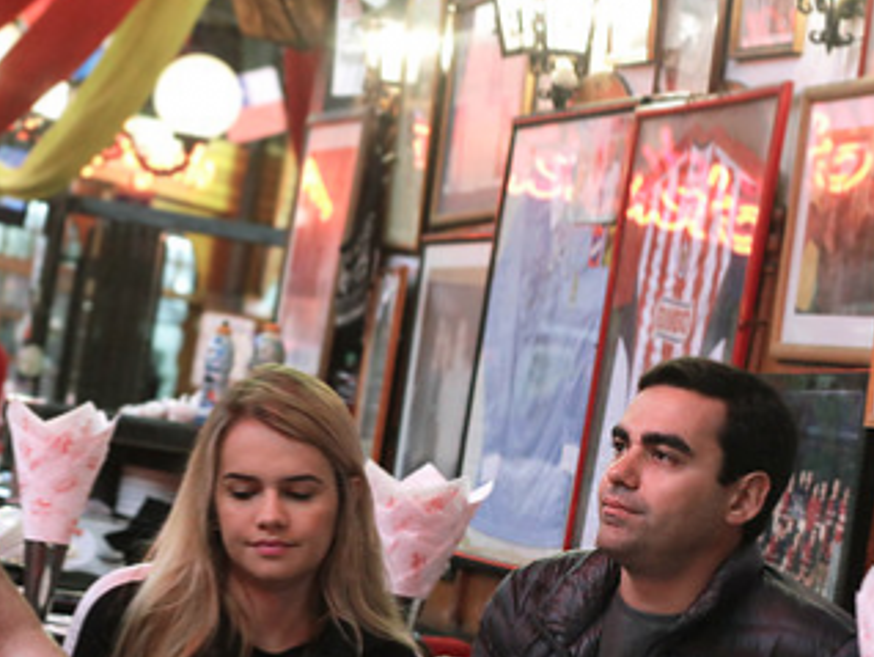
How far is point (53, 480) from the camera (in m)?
3.875
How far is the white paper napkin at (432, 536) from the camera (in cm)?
413.7
